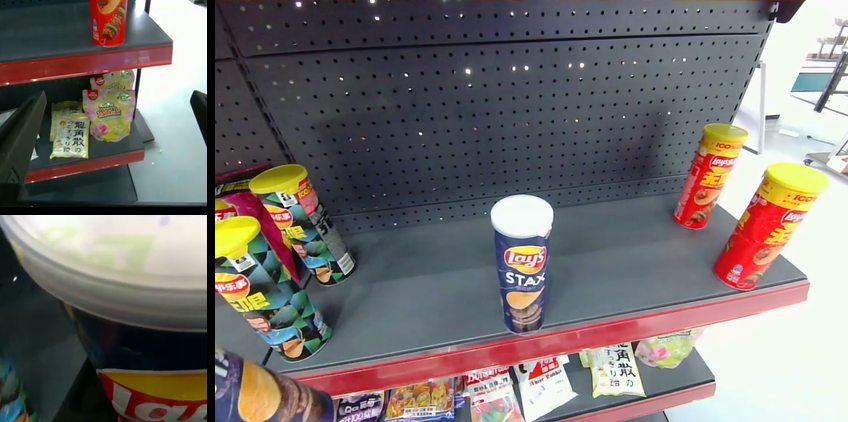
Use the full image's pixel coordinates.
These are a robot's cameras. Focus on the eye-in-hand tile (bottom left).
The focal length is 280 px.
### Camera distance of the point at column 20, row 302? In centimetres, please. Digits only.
50.8

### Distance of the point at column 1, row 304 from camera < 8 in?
no

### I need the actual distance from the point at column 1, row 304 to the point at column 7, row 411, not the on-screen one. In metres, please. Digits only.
0.288

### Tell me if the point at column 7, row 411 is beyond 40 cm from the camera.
no

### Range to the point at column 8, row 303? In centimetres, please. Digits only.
50.9

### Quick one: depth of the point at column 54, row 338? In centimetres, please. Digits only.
43.0

